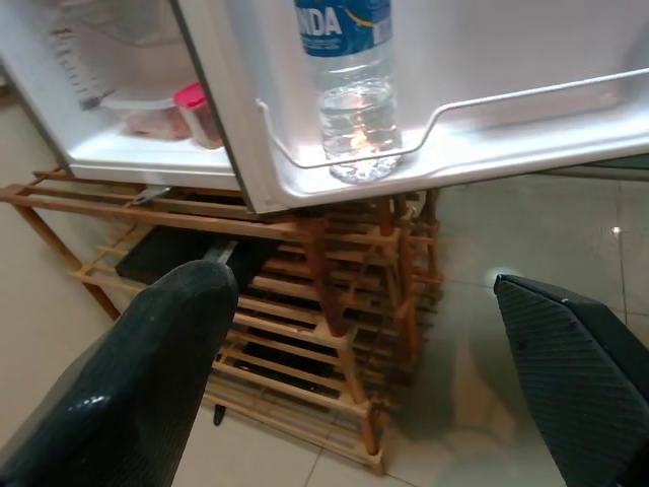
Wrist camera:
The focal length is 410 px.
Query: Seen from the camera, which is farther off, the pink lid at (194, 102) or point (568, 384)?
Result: pink lid at (194, 102)
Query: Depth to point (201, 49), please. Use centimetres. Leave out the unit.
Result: 28.2
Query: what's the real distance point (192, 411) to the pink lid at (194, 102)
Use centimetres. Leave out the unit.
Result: 45.2
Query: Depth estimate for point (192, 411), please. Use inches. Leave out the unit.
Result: 3.1
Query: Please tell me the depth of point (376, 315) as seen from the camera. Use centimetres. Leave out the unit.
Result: 79.3
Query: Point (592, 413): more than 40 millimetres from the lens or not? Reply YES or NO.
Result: YES.
